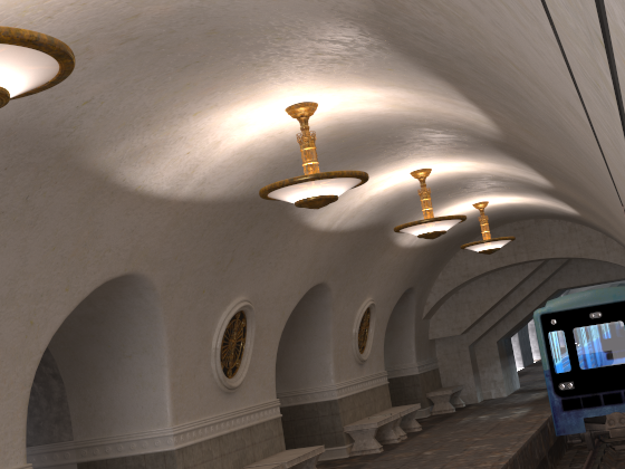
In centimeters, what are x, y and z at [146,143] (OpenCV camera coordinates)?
(-141, -78, 842)

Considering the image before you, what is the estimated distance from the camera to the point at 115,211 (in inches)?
356

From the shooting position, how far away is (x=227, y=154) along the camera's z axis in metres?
9.67

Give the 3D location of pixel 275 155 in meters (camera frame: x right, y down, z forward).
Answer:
(-0.39, -0.83, 10.41)

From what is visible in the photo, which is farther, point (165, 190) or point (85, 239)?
point (165, 190)

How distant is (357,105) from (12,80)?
523 cm

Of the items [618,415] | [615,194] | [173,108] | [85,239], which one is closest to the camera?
[615,194]

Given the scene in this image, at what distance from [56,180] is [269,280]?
5889 millimetres

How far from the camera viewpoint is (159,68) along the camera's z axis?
7.17m

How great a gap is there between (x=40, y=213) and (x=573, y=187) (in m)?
6.27

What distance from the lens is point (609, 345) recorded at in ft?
56.7

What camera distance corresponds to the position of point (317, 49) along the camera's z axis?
7.13 meters

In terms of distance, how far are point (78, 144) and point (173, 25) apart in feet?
5.68

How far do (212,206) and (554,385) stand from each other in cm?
924

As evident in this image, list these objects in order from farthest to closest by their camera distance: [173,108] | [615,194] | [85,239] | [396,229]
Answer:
[396,229] → [85,239] → [173,108] → [615,194]

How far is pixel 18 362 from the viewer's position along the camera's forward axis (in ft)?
28.3

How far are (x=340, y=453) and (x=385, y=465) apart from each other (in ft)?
6.72

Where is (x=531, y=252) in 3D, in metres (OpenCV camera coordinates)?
(4.97, 0.41, 22.44)

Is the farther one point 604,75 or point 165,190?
point 165,190

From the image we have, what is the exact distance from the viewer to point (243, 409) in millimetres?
13191

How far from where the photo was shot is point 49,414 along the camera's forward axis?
38.8 ft

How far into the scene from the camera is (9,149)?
7.13 meters

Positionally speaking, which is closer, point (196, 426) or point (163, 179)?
point (163, 179)
